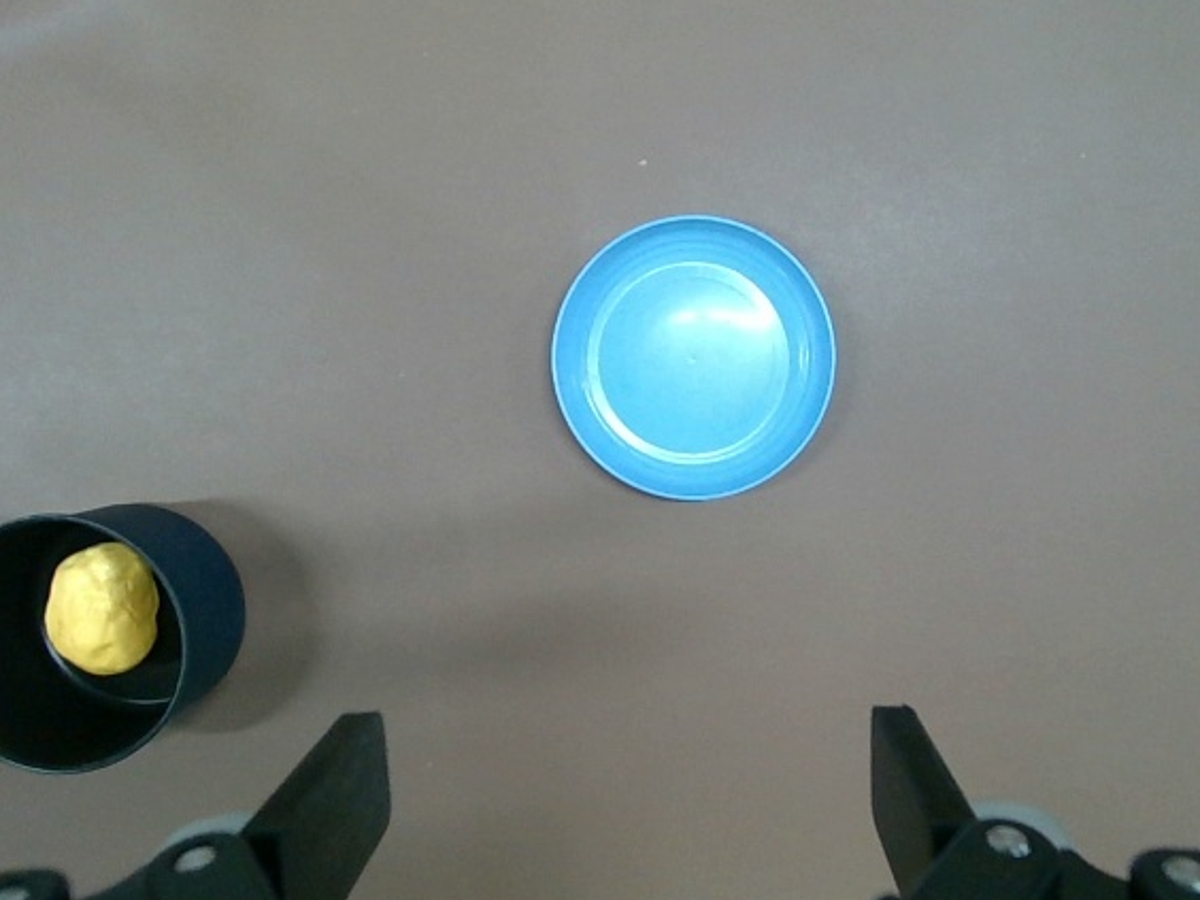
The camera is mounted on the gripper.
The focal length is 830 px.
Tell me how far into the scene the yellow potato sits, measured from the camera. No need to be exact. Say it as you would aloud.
five hundred sixty millimetres
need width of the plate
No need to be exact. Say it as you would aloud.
one hundred ninety-eight millimetres
